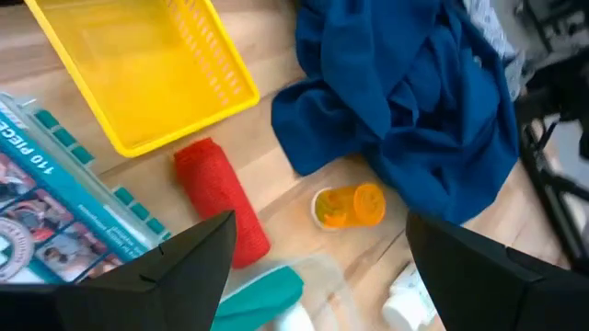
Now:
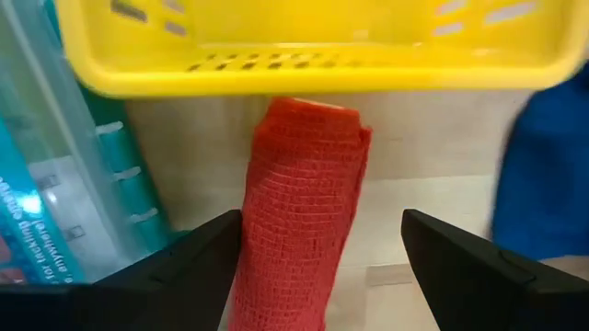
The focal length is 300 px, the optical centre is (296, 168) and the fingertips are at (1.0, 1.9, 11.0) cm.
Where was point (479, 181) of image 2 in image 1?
[276, 151]
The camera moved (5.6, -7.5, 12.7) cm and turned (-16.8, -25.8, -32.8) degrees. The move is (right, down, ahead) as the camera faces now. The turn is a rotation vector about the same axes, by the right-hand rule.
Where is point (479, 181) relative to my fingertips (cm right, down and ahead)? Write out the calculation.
In image 1: (276, 151)
Lens distortion: small
Corrected for the turn = (276, 151) rotated by (16.8, 25.8, 32.8) degrees = (456, 90)
Parallax in y = 90 - 181 = -91 px
Pixels from centre = 90 - 168 = -78 px
Depth = (focal length * move down - pixels from centre * move ahead) / parallax = (300 * (-7.5) - (-78) * 12.7) / (-91) = (-2250 - (-990.6)) / (-91) = -1259.4 / (-91) = 13.8 cm
Right of the camera = (x - centre x) * depth / focal length = (479 - 296) * 13.8 / 300 = 8.4 cm
Down from the camera = (y - centre y) * depth / focal length = (181 - 168) * 13.8 / 300 = 0.6 cm
From the fingertips = (right, down, depth) - fingertips = (8.4, 0.6, 13.8) - (1.0, 1.9, 11.0) = (7.4, -1.3, 2.8) cm
Would the fingertips close on that exact spot? no
